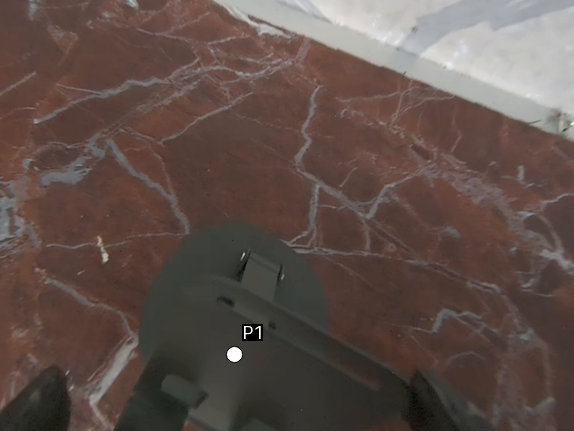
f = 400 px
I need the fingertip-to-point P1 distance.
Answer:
It's 1.1 cm.
